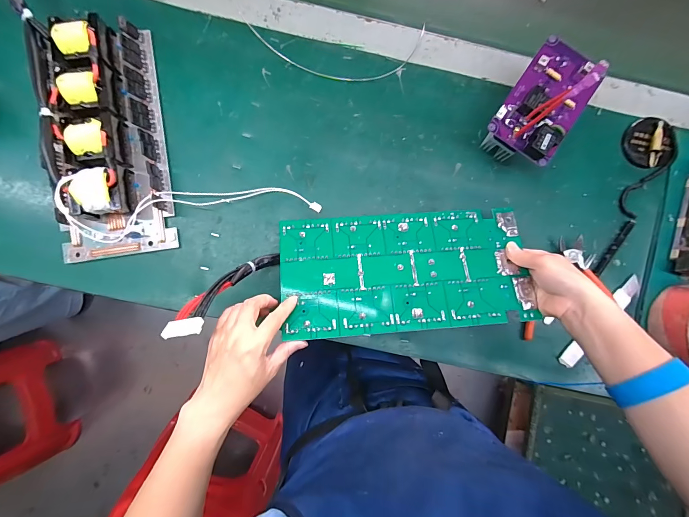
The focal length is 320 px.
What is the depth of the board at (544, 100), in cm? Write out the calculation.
Edge pixels: (576, 50), (501, 161)
True size ≈ 17.0 cm
Size in the image = √((576 - 501)² + (161 - 50)²) = 134 px
Depth = focal length × true size / size in the image = 320 × 17.0 / 134 = 40.6 cm
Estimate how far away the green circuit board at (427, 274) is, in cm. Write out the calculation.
Edge pixels: (279, 288), (526, 271)
True size ≈ 28.6 cm
Size in the image = √((526 - 279)² + (288 - 271)²) = 248 px
Depth = focal length × true size / size in the image = 320 × 28.6 / 248 = 36.9 cm
